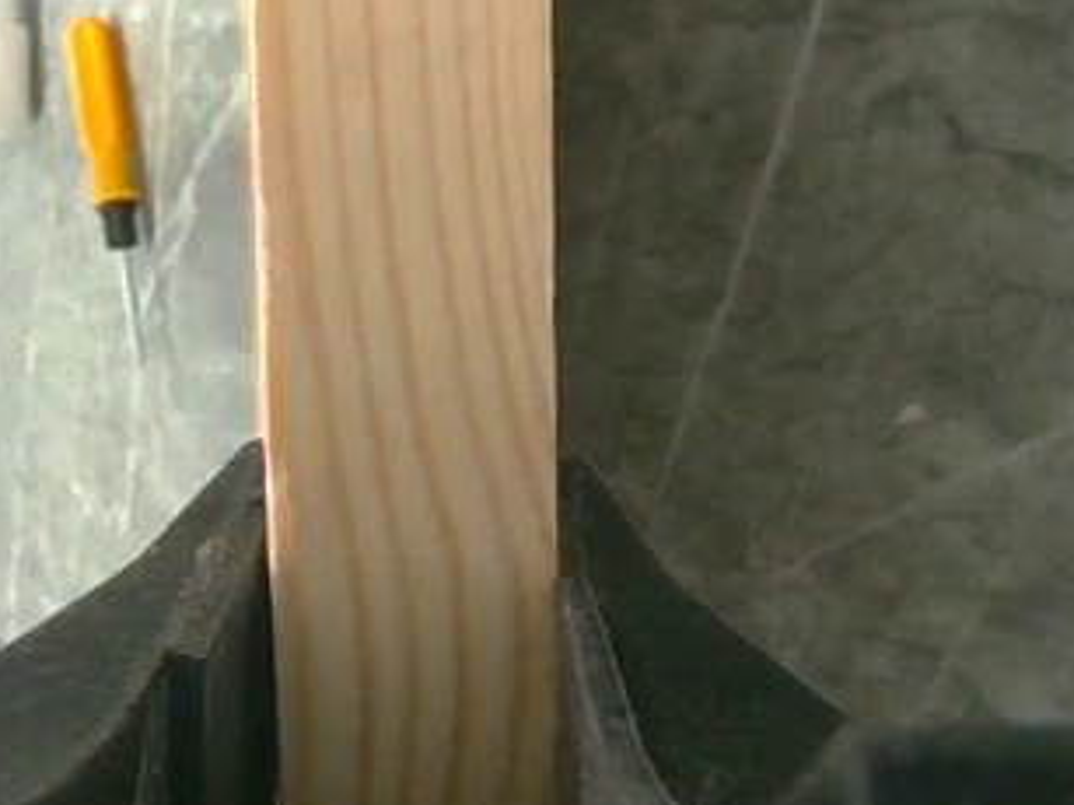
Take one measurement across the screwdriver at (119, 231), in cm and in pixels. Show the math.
True span ≈ 12.7 cm
Endpoints: (93, 20), (135, 357)
Apparent span = √((135 − 93)² + (357 − 20)²) = 340 px
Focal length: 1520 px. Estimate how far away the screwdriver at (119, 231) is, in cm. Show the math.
Depth = focal length × true span / apparent span = 1520 × 12.7 / 340 = 56.8 cm
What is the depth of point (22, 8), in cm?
65.3
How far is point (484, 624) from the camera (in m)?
0.11
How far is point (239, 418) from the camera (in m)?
0.50
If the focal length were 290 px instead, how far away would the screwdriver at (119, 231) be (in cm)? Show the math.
Depth = focal length × true span / apparent span = 290 × 12.7 / 340 = 10.8 cm
